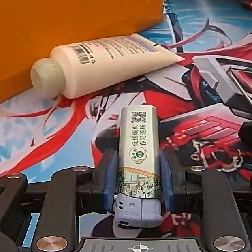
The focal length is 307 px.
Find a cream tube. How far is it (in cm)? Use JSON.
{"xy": [101, 66], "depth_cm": 21.0}
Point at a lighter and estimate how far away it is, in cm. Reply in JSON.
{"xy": [139, 159], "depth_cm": 12.7}
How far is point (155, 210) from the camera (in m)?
0.114
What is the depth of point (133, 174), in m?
0.122
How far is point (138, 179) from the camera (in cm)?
12.0
